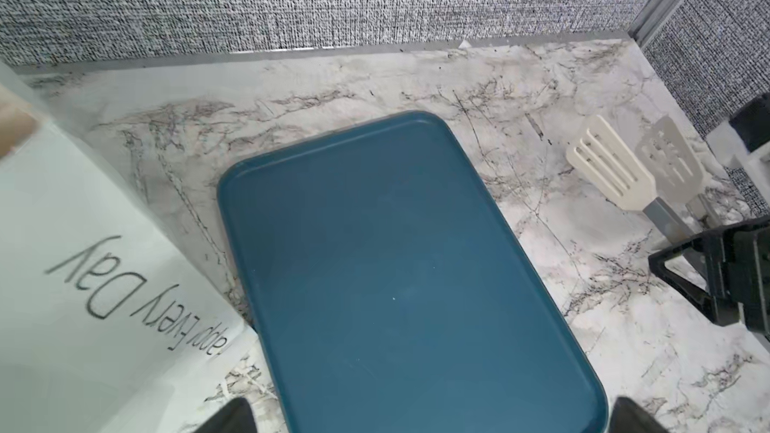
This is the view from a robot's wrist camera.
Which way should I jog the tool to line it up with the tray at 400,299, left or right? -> Left.
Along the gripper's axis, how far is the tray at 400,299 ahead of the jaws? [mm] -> ~220 millimetres.
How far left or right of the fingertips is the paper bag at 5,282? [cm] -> Left: 11.7 centimetres.
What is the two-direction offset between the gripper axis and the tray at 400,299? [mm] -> Left: 23 millimetres; down: 144 millimetres.
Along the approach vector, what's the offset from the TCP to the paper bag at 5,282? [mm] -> ~22 millimetres.
